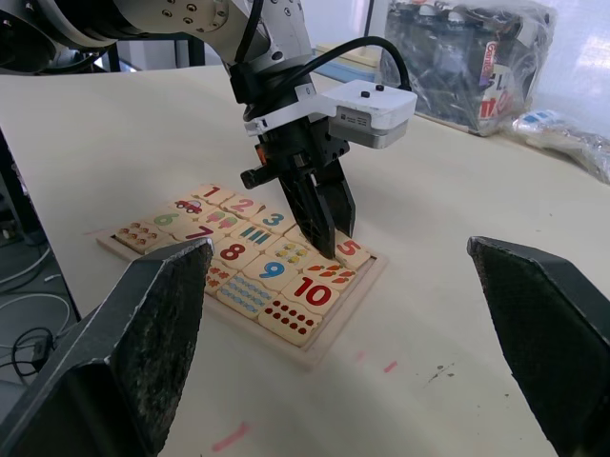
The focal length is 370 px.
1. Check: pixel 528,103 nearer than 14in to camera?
No
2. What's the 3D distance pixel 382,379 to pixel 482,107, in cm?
49.1cm
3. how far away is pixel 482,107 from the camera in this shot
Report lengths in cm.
56.0cm
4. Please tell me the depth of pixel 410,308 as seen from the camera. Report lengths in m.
0.266m
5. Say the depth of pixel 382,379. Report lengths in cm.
21.8cm
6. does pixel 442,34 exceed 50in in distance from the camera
No
